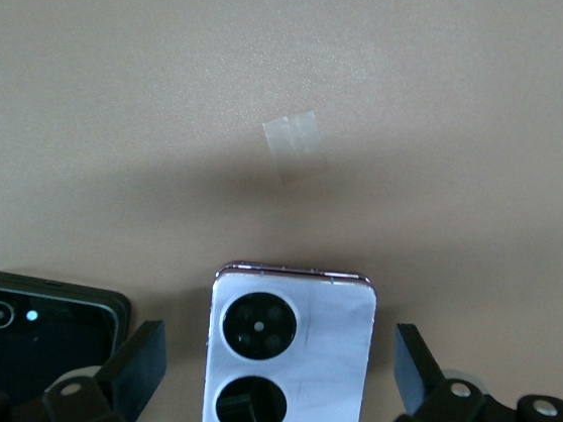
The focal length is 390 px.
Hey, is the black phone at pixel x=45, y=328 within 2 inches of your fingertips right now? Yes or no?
no

